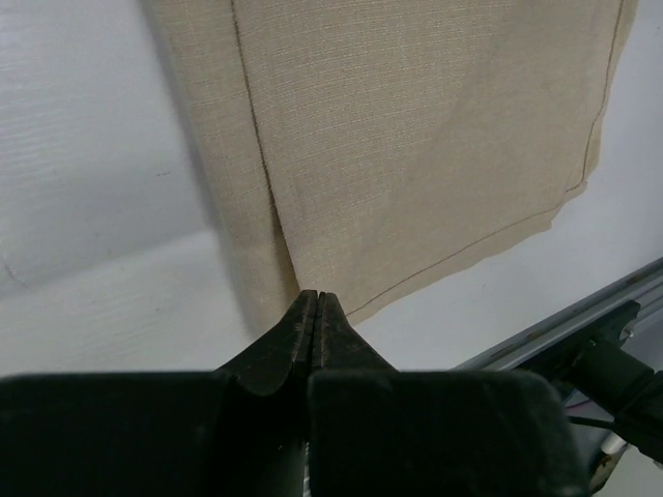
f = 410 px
* **distance camera to the napkin at (x=414, y=155):** 8.2 inches
* **the napkin at (x=414, y=155) / the spot at (x=634, y=151) distance:** 8.9 inches
* **viewer distance to the spot at (x=634, y=151):** 12.5 inches
* **the spot at (x=574, y=36) observed depth:** 9.0 inches
* **the spot at (x=452, y=148) depth from viewpoint:** 8.6 inches
* **the spot at (x=41, y=21) distance from the spot at (x=574, y=36):** 10.0 inches
* **closer to camera (the spot at (x=333, y=255) vs the spot at (x=347, y=94)):** the spot at (x=347, y=94)
* **measured depth of the spot at (x=41, y=21):** 4.7 inches
